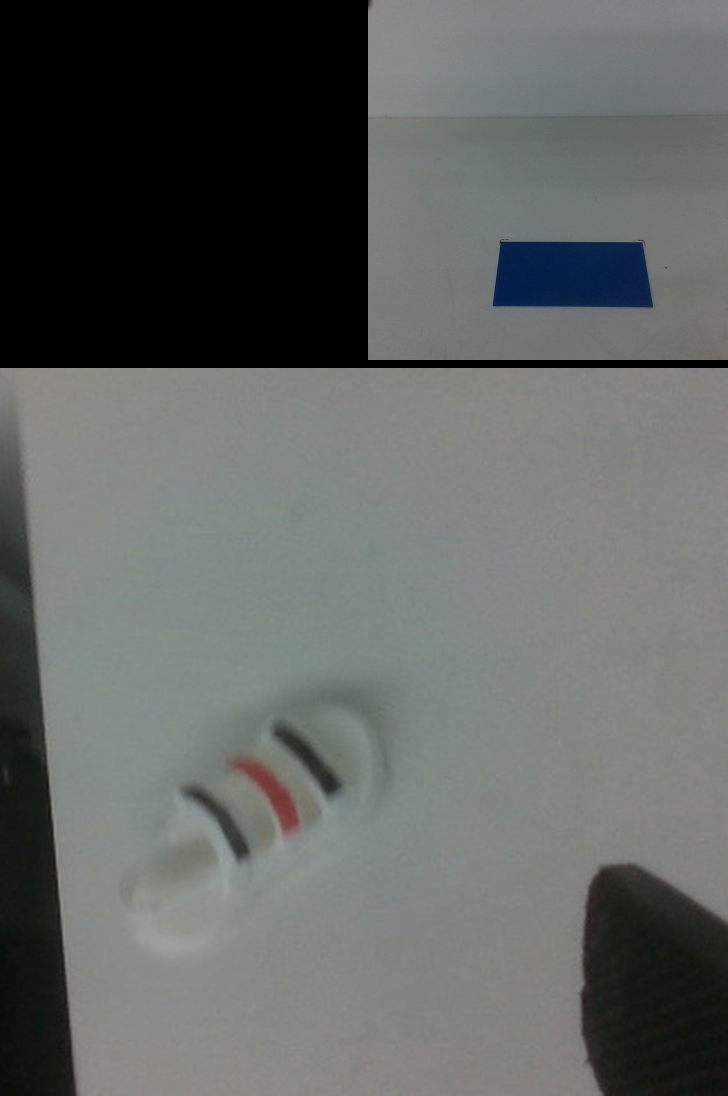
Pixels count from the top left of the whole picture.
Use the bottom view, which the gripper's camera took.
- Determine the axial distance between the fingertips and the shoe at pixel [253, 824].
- Around 239 mm
